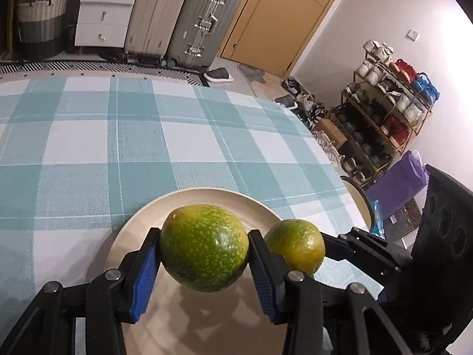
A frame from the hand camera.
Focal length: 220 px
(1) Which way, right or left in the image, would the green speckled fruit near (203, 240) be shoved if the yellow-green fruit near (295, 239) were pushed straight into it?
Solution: Left
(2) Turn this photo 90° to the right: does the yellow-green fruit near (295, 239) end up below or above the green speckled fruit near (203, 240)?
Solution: Below
